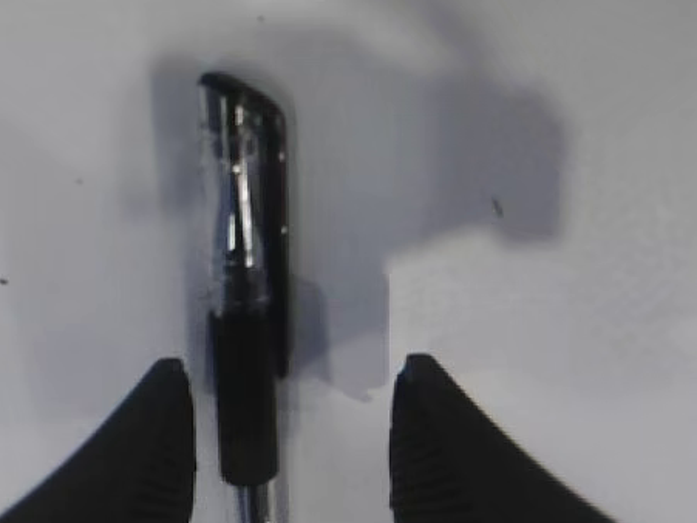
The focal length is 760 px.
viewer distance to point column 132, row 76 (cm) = 11.5
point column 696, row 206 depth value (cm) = 13.3
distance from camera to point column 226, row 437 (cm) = 12.9
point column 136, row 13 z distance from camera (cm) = 11.2
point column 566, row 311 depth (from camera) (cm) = 13.7
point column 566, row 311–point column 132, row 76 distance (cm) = 8.4
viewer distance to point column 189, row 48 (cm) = 11.4
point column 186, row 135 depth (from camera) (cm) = 11.9
